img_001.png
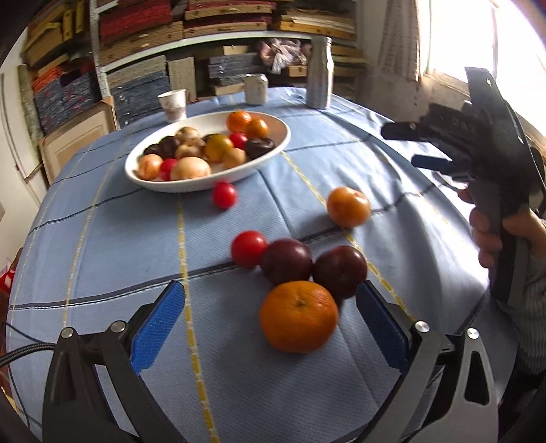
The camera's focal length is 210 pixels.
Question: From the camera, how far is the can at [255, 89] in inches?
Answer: 18.8 inches

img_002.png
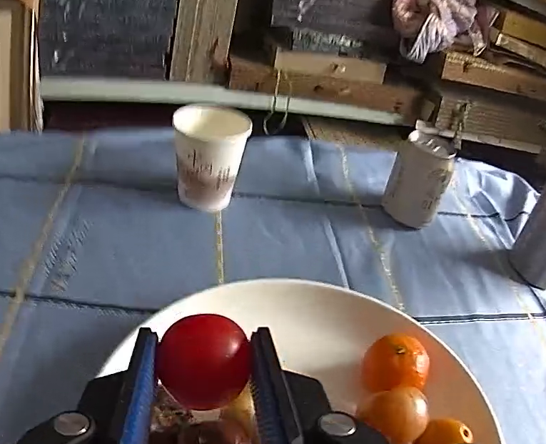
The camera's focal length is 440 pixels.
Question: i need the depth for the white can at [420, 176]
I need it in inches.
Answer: 17.1 inches

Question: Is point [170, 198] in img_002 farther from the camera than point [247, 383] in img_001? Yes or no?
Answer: yes

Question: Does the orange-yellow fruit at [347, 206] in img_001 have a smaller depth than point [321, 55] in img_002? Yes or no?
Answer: yes

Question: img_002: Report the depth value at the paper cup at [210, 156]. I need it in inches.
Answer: 15.1 inches

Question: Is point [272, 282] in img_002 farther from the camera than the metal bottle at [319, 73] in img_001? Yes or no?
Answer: no

